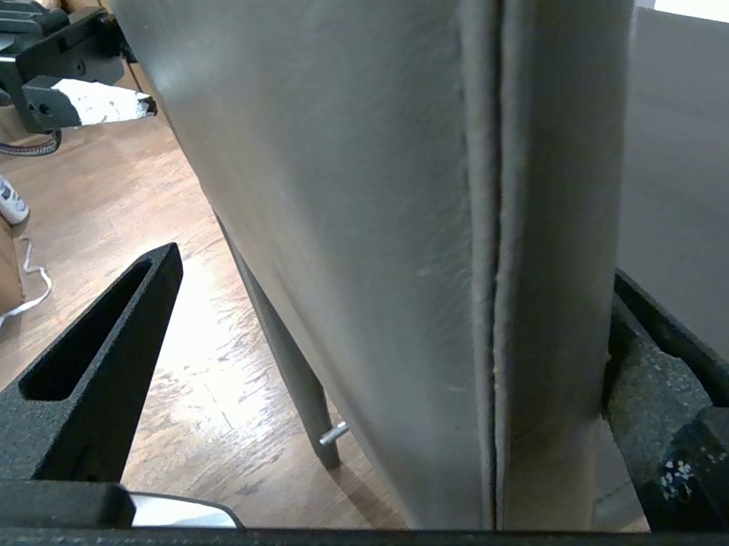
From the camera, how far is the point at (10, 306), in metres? 1.035 metres
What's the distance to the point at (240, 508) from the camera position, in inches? 28.6 inches
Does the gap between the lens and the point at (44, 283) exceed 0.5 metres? yes
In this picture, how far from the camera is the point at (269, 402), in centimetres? 84.7 centimetres
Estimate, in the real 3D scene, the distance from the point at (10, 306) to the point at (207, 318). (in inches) 18.4 inches
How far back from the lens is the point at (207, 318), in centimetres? 100.5 centimetres
